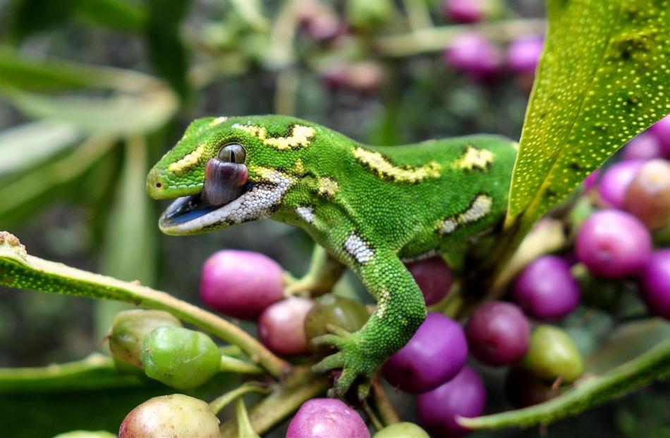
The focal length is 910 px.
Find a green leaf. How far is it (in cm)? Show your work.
Position in the image: (129, 232)
Opposite edges: (101, 336), (142, 137)
Apparent size = √((142 - 101)² + (336 - 137)²) = 203 px
Real size ≈ 3.9 cm
Distance = focal length × real size / apparent size = 910 × 3.9 / 203 = 17.5 cm
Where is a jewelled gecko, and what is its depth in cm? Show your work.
Position in the image: (341, 209)
Opposite edges: (155, 166), (485, 240)
Apparent size = √((485 - 155)² + (240 - 166)²) = 338 px
Real size ≈ 4.0 cm
Distance = focal length × real size / apparent size = 910 × 4.0 / 338 = 10.8 cm
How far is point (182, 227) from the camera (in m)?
0.10
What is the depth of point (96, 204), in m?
0.20
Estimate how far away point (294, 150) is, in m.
0.10
